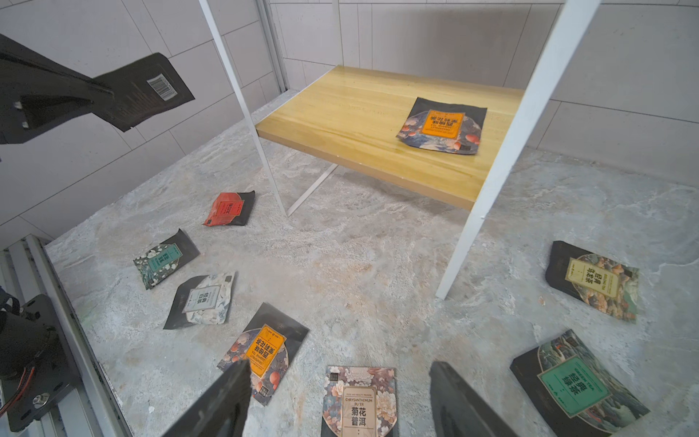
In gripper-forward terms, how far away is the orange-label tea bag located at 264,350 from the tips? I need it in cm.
approximately 15.3 centimetres
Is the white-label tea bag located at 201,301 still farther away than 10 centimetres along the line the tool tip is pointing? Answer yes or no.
yes
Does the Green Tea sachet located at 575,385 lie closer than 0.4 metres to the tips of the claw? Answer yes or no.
yes
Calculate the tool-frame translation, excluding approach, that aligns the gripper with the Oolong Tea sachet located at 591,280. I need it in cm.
right 31.7 centimetres, down 10.1 centimetres
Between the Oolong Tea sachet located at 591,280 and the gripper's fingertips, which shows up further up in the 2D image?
the Oolong Tea sachet located at 591,280
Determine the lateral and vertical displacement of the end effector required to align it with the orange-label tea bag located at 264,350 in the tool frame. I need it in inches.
left 3.8 inches, down 7.0 inches
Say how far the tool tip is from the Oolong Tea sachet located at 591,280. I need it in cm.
approximately 38.3 centimetres
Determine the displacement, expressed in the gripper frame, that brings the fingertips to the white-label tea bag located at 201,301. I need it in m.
left 0.206 metres, down 0.161 metres, forward 0.219 metres
